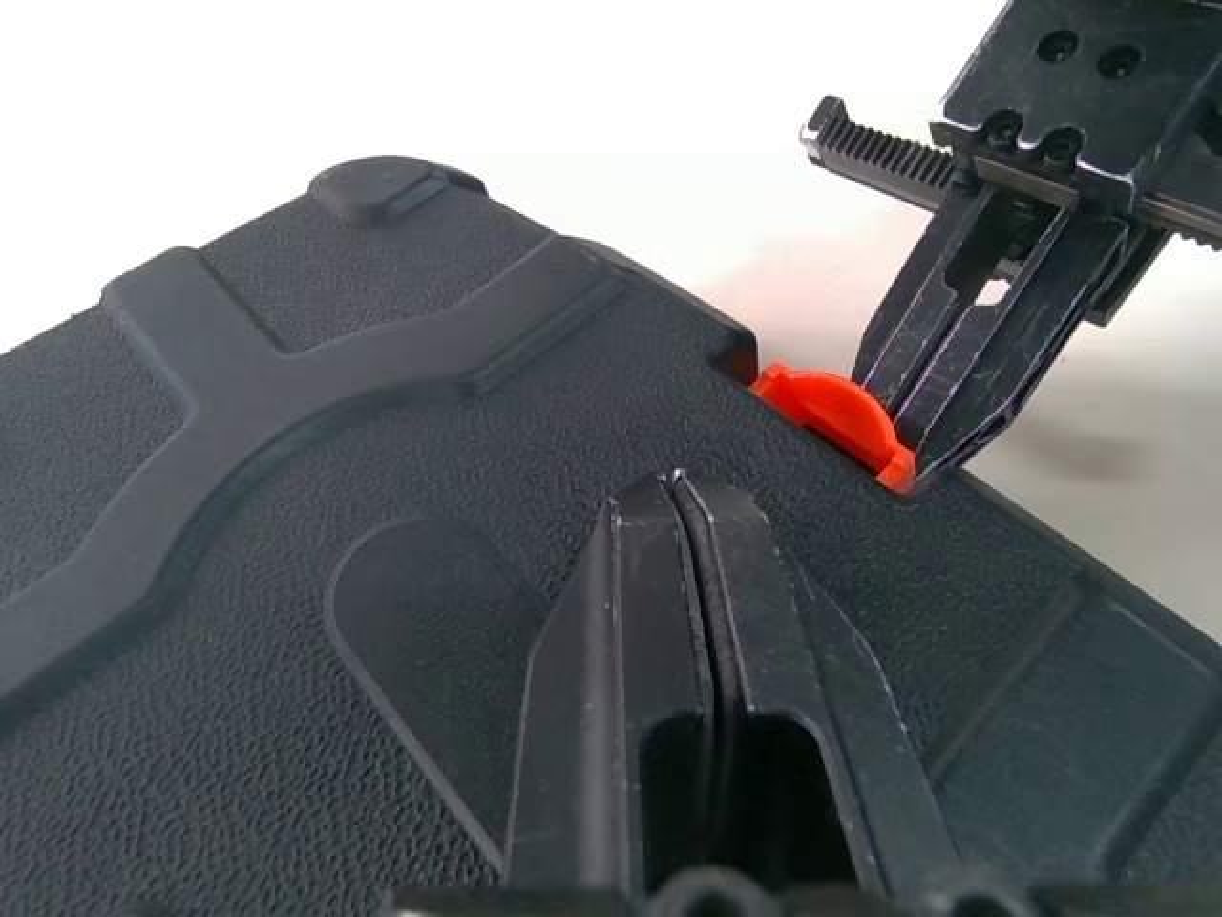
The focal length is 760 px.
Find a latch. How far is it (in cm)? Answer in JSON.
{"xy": [827, 405], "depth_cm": 12.2}
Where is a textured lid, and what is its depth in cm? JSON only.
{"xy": [287, 497], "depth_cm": 11.4}
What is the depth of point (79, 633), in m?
0.098
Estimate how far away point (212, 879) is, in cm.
8.2
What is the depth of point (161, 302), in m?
0.141
